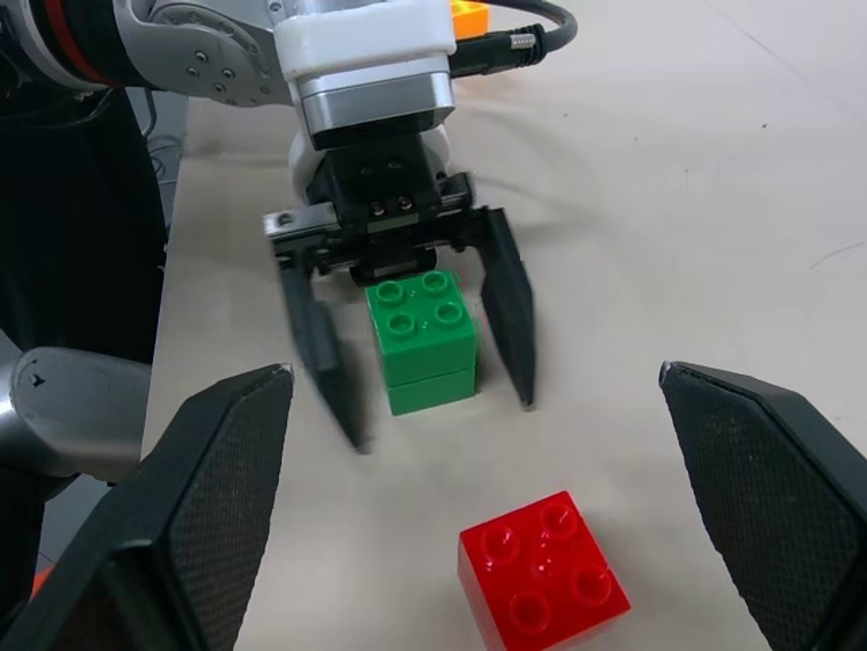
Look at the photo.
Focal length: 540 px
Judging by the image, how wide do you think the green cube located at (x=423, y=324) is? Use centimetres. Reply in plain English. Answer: To fit around the green cube located at (x=423, y=324), the fingers should spread 3.0 cm.
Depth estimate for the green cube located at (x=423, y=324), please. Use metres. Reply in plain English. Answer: The green cube located at (x=423, y=324) sits 0.170 m from the camera.
